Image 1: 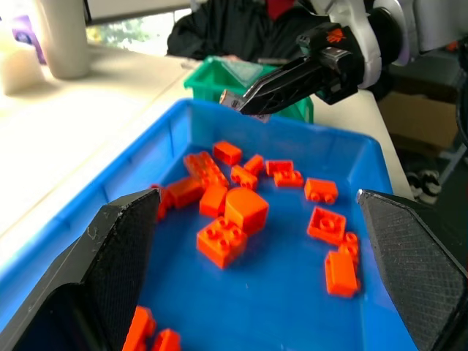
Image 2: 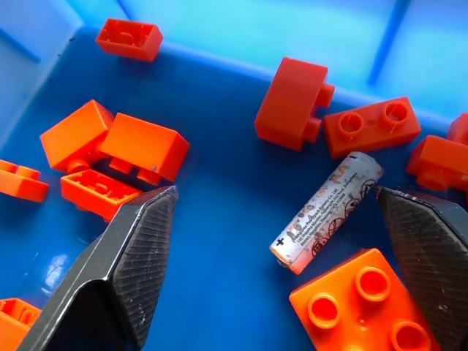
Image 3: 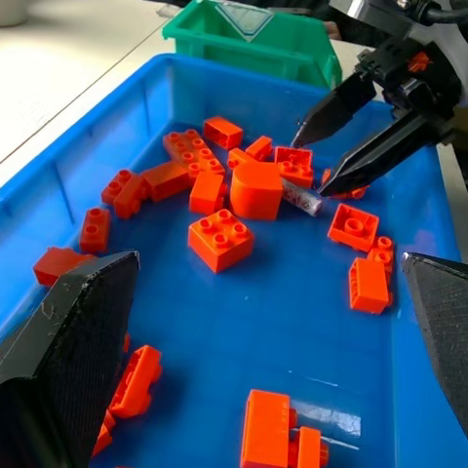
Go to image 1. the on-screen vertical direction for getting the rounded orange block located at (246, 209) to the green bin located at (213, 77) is up
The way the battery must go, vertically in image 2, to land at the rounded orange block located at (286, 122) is up.
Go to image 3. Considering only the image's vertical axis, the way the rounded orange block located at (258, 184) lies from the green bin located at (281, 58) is down.
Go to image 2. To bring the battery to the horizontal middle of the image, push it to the left.
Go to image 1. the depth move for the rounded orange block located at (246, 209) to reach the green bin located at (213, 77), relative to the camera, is farther
